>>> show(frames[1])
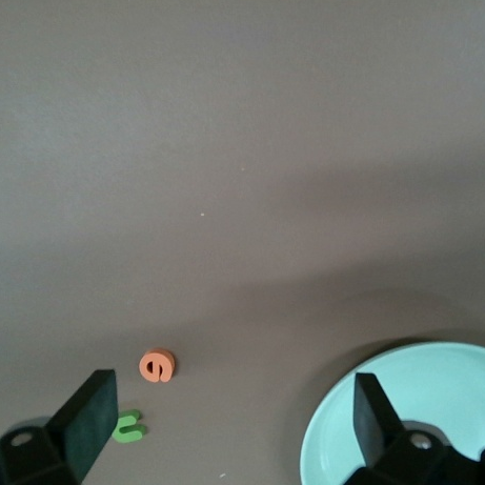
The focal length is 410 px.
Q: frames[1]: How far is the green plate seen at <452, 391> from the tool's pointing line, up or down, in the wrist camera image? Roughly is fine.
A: The vertical component of the green plate seen at <452, 391>'s offset from the gripper axis, in the wrist image, is 77mm down.
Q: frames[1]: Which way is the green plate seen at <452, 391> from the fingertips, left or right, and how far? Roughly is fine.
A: Centering the tool tip on the green plate seen at <452, 391> calls for a sideways translation of 155mm right.
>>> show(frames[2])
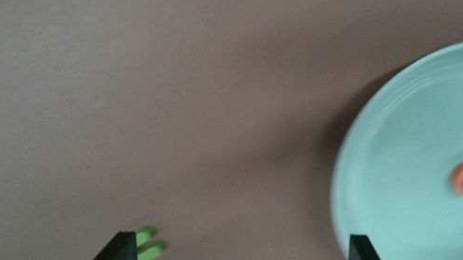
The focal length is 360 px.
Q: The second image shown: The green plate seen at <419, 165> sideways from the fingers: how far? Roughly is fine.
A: Relative to the jaws, the side-to-side position of the green plate seen at <419, 165> is 119mm right.
